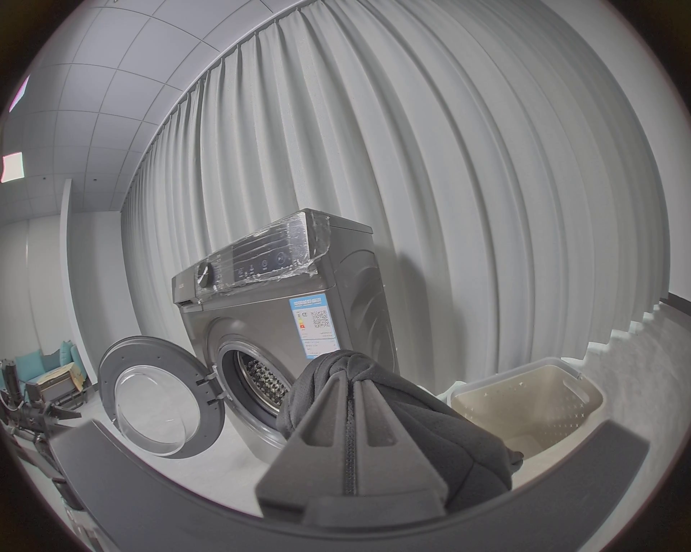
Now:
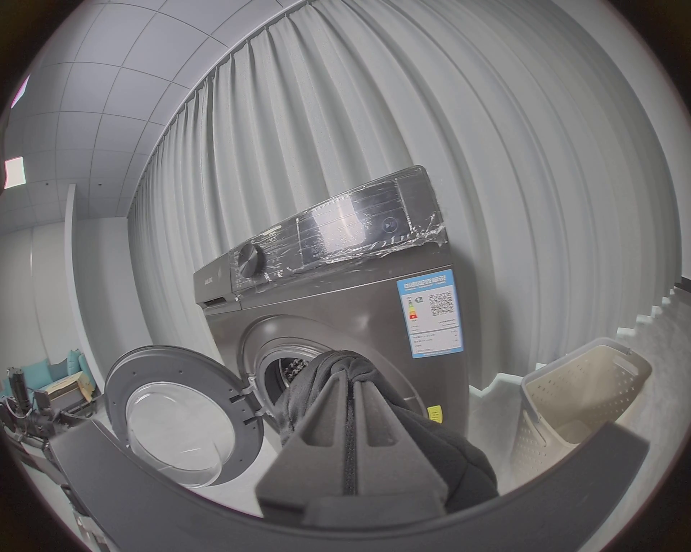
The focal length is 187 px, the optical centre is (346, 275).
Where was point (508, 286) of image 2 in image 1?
[463, 297]
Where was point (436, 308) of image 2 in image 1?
[317, 322]
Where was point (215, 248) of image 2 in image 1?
[199, 248]
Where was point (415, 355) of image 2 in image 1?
[308, 356]
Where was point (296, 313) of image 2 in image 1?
[235, 316]
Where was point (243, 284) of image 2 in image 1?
[202, 291]
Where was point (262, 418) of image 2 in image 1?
[223, 401]
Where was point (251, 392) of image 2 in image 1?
[214, 378]
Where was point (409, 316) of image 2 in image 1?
[299, 326]
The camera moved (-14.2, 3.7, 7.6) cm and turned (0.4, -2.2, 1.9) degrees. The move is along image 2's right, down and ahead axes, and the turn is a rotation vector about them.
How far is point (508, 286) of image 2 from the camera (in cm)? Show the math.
In image 1: (463, 297)
Lens distortion: too large to triangulate
Depth ≈ 63.1 cm
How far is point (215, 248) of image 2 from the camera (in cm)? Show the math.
In image 1: (199, 248)
Lens distortion: too large to triangulate
Depth ≈ 107.7 cm
